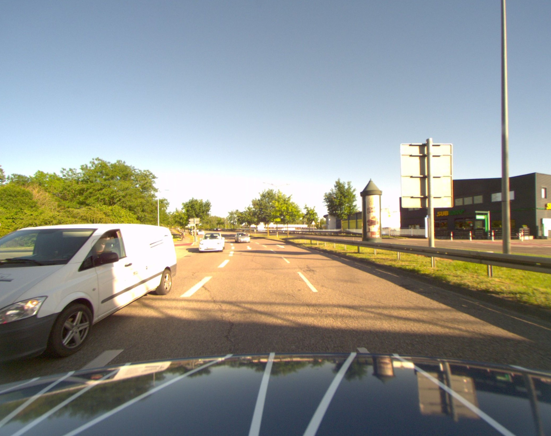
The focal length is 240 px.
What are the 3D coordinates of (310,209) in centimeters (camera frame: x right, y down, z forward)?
(790, -167, 5425)

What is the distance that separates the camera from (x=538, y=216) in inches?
1074

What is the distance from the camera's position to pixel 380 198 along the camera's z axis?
64.2 ft

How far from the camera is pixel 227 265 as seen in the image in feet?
41.5

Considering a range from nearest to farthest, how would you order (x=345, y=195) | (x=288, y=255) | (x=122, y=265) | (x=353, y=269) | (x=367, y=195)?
(x=122, y=265) < (x=353, y=269) < (x=288, y=255) < (x=367, y=195) < (x=345, y=195)

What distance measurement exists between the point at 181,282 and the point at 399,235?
3186 centimetres

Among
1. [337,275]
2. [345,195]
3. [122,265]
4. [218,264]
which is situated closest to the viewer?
[122,265]

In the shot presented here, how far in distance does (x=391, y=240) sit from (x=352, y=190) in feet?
56.0

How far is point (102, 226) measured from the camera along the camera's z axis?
32.2 meters

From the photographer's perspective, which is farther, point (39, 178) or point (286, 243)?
point (39, 178)

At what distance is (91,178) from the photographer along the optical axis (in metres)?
42.1

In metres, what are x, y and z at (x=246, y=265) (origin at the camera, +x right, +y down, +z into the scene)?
(-1.55, 2.50, 12.43)

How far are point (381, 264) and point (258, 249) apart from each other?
1385 centimetres

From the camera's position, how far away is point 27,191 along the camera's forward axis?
112 feet

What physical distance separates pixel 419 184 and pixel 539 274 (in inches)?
300

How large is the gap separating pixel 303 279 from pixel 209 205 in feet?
133

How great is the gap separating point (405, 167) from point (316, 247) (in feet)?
32.1

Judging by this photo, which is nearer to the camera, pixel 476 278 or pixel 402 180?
pixel 476 278

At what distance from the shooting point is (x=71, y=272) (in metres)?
3.39

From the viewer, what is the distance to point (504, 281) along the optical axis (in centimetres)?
646

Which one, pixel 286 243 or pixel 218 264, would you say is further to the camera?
pixel 286 243

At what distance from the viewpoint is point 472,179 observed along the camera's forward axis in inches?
1305

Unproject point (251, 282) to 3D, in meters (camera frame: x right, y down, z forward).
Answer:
(-0.84, 2.20, 8.03)
